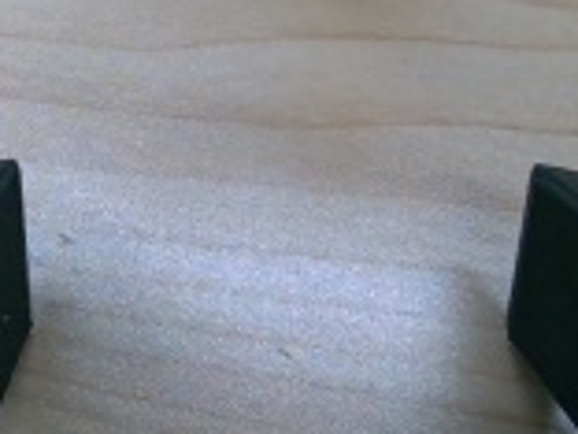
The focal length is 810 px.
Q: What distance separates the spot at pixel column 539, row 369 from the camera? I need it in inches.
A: 4.1 inches
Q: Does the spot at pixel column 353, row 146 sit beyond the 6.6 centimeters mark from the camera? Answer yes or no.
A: yes
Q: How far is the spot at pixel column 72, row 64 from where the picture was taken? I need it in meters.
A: 0.124 meters
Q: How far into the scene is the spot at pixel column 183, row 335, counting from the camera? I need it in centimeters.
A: 10.6 centimeters
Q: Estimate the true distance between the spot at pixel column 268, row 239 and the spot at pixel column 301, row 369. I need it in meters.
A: 0.019 meters
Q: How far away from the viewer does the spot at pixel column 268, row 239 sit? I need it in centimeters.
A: 11.4 centimeters
